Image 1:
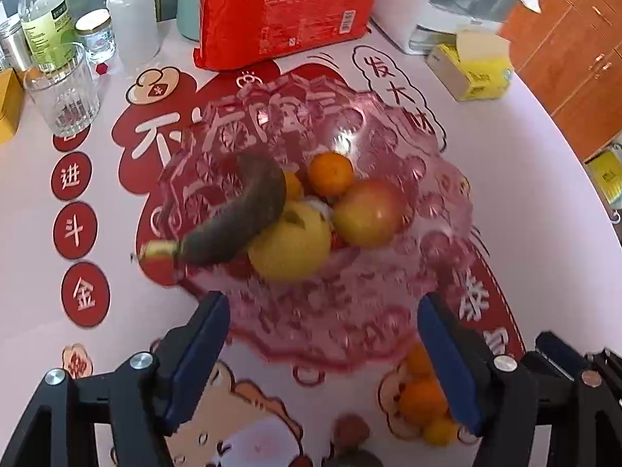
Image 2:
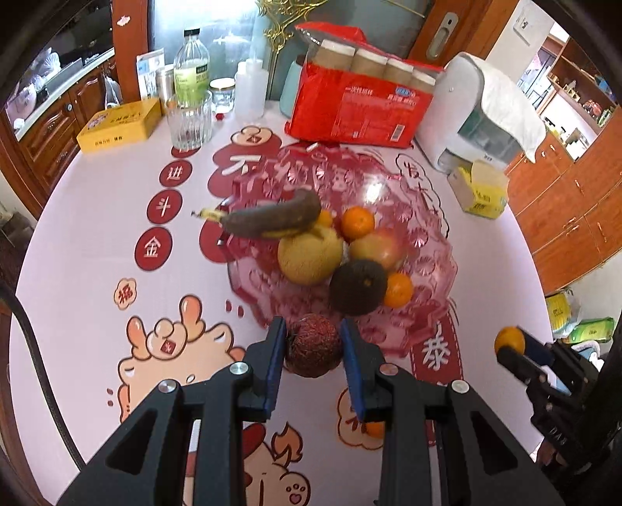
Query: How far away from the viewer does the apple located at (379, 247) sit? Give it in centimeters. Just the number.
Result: 25.5
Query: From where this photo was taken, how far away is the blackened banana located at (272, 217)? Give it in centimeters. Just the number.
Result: 20.6
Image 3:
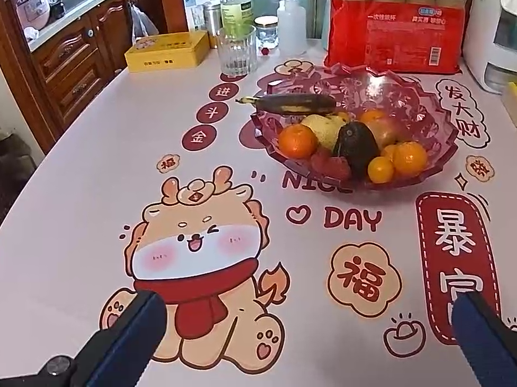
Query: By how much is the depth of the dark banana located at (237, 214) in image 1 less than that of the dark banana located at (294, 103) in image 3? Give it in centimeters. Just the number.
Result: 21.3
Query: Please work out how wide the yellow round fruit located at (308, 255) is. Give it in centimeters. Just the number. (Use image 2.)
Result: 6.9
